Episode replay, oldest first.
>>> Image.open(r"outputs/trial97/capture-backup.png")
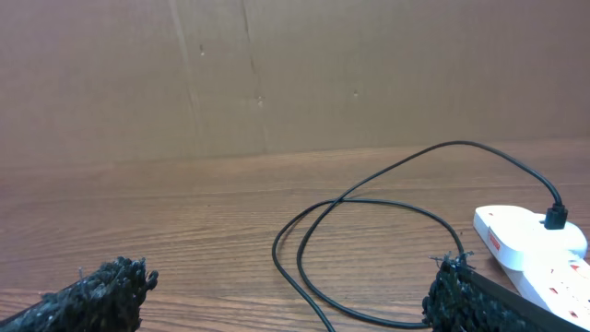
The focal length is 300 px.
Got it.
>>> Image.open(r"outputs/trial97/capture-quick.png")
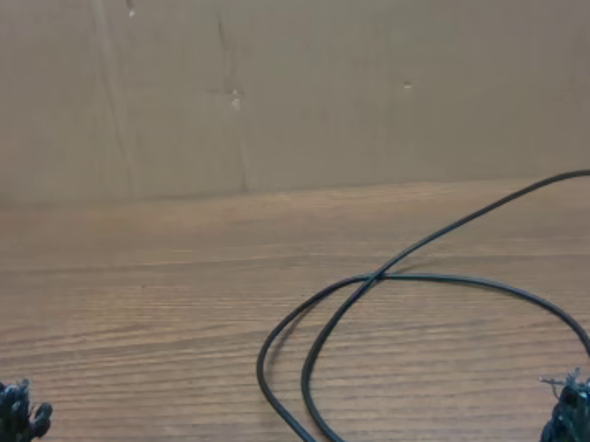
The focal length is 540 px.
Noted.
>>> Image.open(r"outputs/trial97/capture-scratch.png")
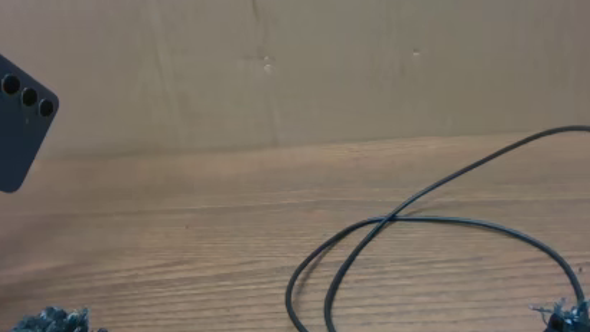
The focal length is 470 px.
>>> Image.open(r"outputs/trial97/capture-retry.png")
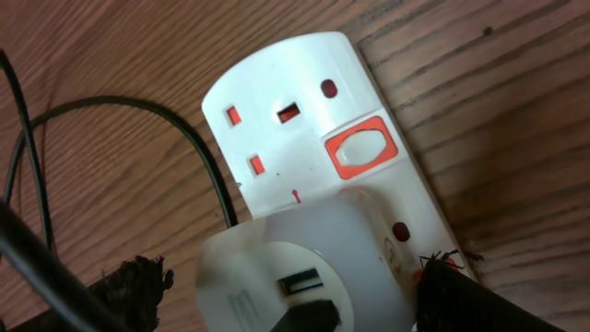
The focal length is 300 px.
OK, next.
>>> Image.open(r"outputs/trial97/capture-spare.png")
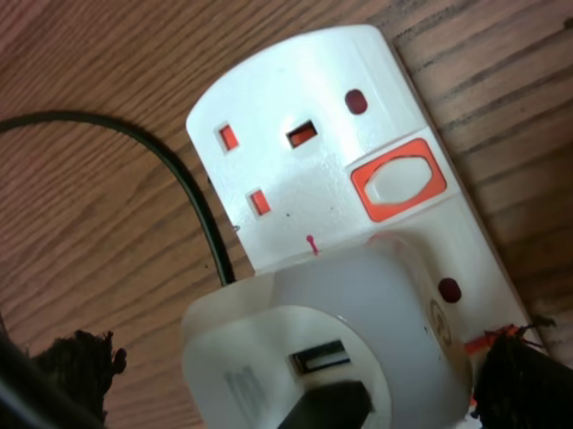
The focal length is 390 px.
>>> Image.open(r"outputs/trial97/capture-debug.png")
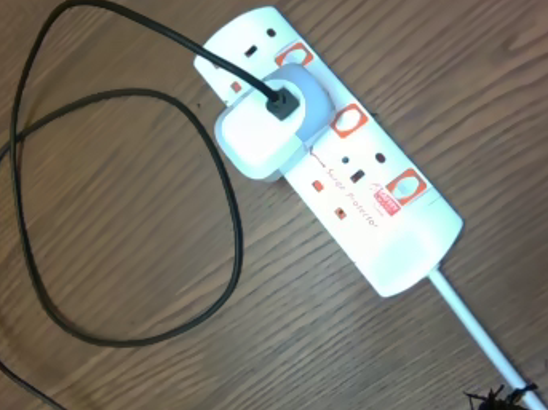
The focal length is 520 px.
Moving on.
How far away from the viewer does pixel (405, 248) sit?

32 cm.

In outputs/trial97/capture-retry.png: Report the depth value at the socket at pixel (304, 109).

11 cm.

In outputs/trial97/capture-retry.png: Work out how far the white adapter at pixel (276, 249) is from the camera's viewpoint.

8 cm.

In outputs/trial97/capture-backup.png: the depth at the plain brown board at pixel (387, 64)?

55 cm.

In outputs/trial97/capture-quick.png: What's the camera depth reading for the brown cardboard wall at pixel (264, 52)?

59 cm.

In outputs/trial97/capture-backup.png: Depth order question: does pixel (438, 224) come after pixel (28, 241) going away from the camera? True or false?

False.

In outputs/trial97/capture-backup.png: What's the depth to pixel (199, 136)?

67 cm.

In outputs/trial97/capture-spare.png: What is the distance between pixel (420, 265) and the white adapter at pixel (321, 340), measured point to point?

3 cm.

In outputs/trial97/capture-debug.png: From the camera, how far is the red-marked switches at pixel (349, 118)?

33 cm.

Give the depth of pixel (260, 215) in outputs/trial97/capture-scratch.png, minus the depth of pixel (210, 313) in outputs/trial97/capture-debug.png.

14 cm.

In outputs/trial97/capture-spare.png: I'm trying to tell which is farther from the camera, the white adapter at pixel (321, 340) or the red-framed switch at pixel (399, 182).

The red-framed switch.

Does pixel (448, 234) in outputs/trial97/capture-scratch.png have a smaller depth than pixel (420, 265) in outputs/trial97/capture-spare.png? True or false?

False.

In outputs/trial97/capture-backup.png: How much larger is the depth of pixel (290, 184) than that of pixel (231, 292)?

20 cm.

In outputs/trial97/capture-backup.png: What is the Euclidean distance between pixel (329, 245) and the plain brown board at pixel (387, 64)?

36 cm.

